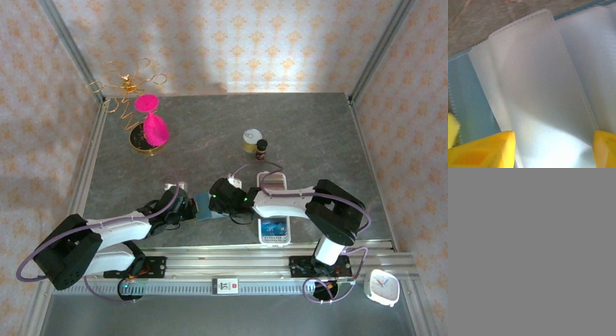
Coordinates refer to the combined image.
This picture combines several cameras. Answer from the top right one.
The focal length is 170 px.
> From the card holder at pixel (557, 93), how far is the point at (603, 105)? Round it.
0.03 metres
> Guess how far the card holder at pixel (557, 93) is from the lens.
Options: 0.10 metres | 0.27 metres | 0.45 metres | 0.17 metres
0.10 metres
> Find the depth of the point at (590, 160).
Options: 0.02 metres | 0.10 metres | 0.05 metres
0.10 metres
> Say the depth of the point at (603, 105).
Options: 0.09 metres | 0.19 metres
0.09 metres
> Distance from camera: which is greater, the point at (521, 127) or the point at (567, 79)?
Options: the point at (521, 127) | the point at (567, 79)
the point at (521, 127)
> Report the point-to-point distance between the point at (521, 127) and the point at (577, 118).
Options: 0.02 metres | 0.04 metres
0.04 metres
